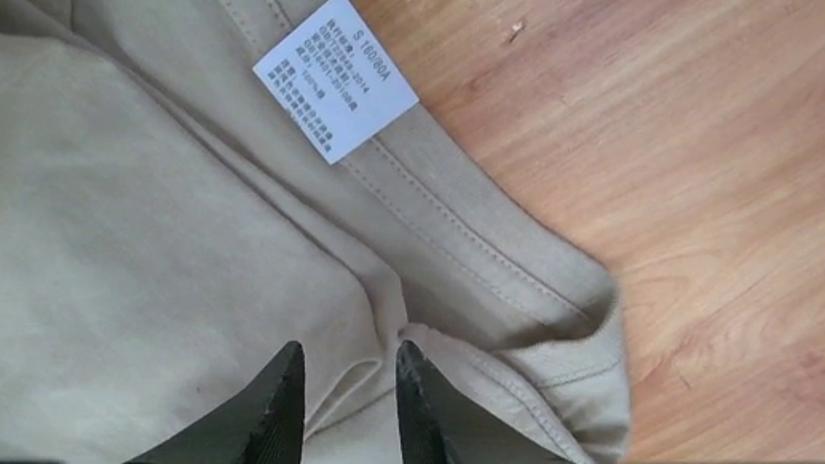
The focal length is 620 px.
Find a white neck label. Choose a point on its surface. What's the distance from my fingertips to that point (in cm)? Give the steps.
Where the fingertips would meet: pixel (350, 362), depth: about 14.9 cm
White neck label: pixel (334, 74), depth: about 14.8 cm
Ahead = object depth - fingertip depth = 14.8 - 14.9 = -0.1 cm
Right of the fingertips: about -0.4 cm
Down from the fingertips: about -6.9 cm
Straight-line distance = sqrt(ahead^2 + right^2 + down^2) = sqrt((-0.1)^2 + (-0.4)^2 + (-6.9)^2) = 6.9 cm
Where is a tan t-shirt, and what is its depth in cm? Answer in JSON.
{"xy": [43, 217], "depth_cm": 17.6}
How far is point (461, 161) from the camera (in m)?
0.16
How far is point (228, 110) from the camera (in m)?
0.16
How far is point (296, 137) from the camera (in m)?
0.16
